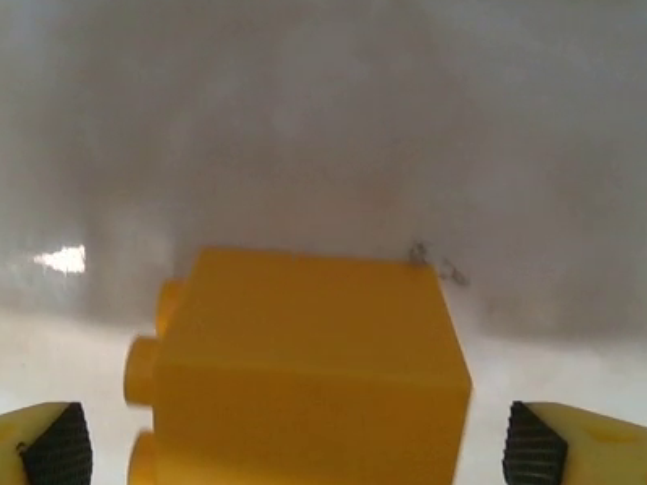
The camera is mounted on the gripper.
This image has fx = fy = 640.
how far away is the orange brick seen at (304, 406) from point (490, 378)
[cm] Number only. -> 5
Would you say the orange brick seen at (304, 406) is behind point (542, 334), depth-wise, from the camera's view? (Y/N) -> N
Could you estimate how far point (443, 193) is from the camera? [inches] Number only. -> 4
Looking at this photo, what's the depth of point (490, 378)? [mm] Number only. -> 115
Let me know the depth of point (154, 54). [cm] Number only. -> 9
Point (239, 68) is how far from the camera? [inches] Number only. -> 4
